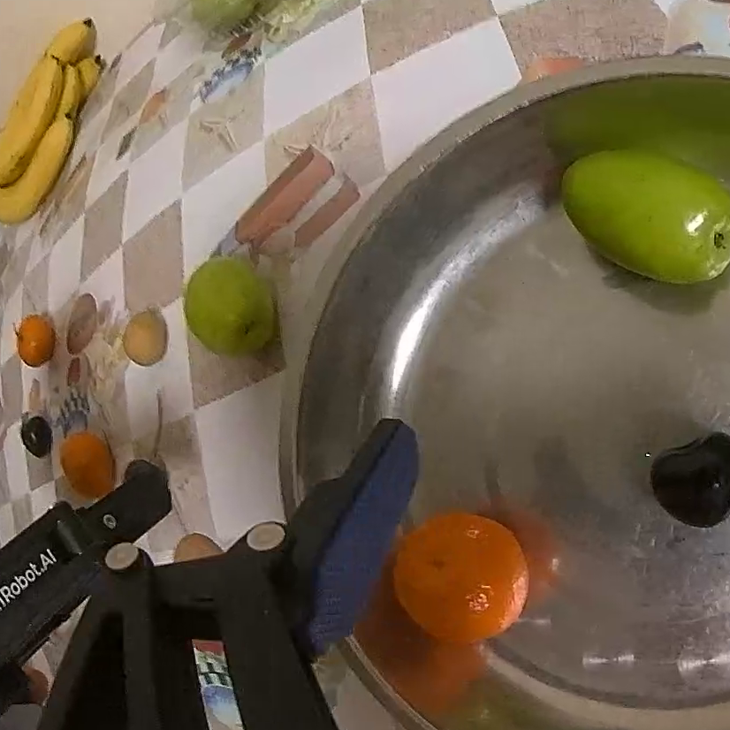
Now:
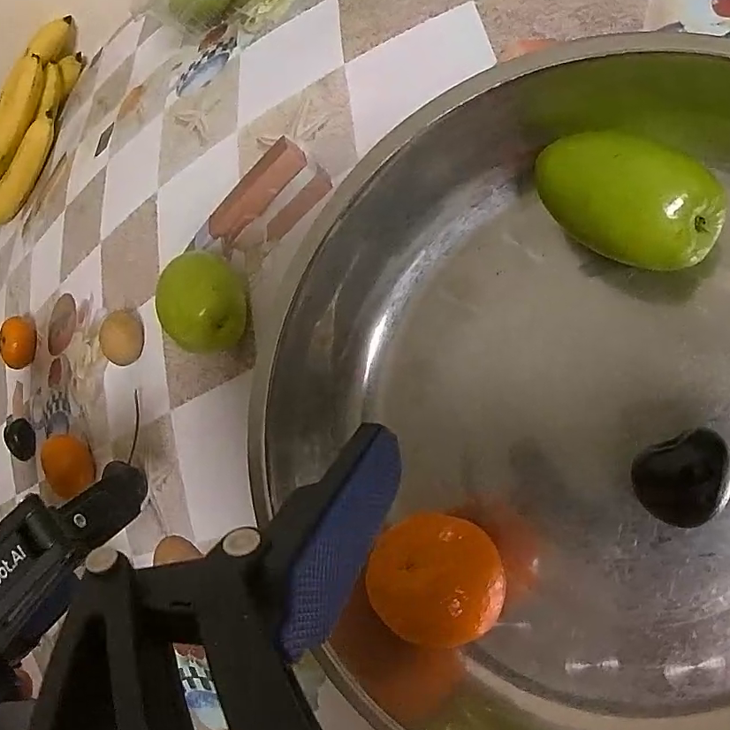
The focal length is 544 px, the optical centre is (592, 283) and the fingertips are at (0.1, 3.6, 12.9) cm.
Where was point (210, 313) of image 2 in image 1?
[239, 318]
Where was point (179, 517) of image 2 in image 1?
[202, 515]
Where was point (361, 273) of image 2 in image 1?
[389, 282]
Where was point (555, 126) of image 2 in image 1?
[579, 144]
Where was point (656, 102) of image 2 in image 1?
[676, 122]
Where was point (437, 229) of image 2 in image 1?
[465, 240]
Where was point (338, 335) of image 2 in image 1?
[367, 341]
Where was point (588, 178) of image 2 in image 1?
[612, 194]
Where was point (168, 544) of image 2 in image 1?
[189, 542]
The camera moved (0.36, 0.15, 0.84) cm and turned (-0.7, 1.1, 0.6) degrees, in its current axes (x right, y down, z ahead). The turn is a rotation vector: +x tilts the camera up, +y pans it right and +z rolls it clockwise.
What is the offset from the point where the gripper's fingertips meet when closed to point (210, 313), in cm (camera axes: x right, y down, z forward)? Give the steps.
Match in image 1: (239, 318)
Lens distortion: too large to triangulate
Depth by eye ~ 16.5 cm
Right of the camera ~ -14.1 cm
Down from the camera ~ 1.1 cm
From the fingertips = (right, down, depth) - fingertips = (-14.1, 1.1, 16.5) - (0.1, 3.6, 12.9) = (-14.2, -2.5, 3.6) cm
Would the fingertips close on that exact spot? no
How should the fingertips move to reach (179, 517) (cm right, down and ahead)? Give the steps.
Match in image 1: (202, 515)
Lens distortion: too large to triangulate
Depth by eye ~ 17.4 cm
Right of the camera ~ -18.5 cm
Down from the camera ~ 10.5 cm
From the fingertips = (right, down, depth) - fingertips = (-18.5, 10.5, 17.4) - (0.1, 3.6, 12.9) = (-18.6, 6.9, 4.5) cm
Would the fingertips close on that exact spot? no
